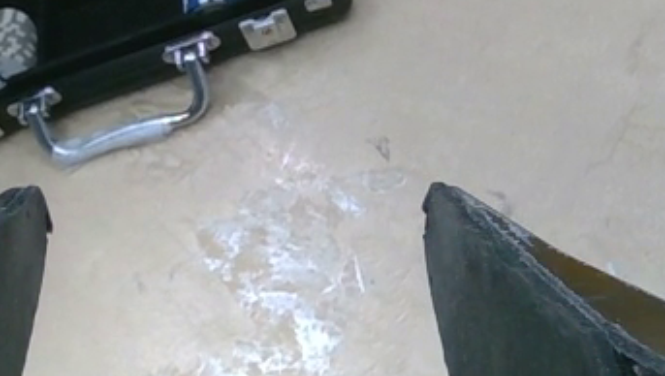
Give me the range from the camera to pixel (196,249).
0.452m.
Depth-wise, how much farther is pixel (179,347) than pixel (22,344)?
0.293m.
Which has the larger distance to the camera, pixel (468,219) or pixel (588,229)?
Pixel (588,229).
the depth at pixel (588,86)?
0.438m.
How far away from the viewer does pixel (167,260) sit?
0.453m.
